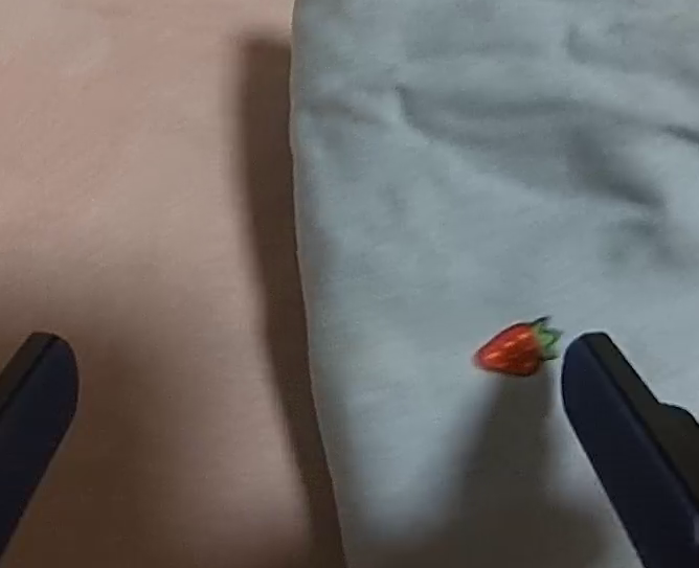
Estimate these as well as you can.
Seen from the camera, which is farther off, the point at 458,334 or the point at 162,118?
=> The point at 162,118 is the more distant one.
Which of the point at 526,567 or the point at 269,92 is the shorter distance from the camera?
=> The point at 526,567 is the nearer one.
Quick one: depth of the point at 638,530?
=> 0.083 meters, roughly.
From the camera's viewpoint, is the point at 666,498 closer in than the point at 689,277? Return a boolean.
=> true
